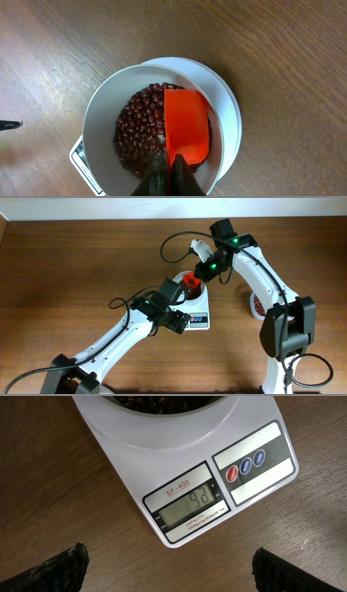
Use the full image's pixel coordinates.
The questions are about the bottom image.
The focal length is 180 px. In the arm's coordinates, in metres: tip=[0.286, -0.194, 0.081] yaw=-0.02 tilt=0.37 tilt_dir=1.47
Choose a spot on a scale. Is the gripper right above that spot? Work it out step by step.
Scale: pixel (186, 502)
Where the gripper would land: (170, 523)
Offset right in the picture ≈ 0.016 m
Offset up in the picture ≈ 0.020 m
Picture right, in the arm's axes = (cos(yaw), sin(yaw)) = (cos(-0.02), sin(-0.02)) = (1.000, -0.020)
Picture up, in the arm's axes = (-sin(yaw), cos(yaw)) = (0.020, 1.000)
Move = offset right · picture right + offset up · picture up = 0.016 · (1.000, -0.020) + 0.020 · (0.020, 1.000) = (0.016, 0.020) m
Target = tip + move = (0.286, -0.194) + (0.016, 0.020) = (0.302, -0.174) m
Length of the move = √(0.016² + 0.020²) = 0.026 m
Lined up (within 0.02 m)? 0.026 ≥ 0.02, so no
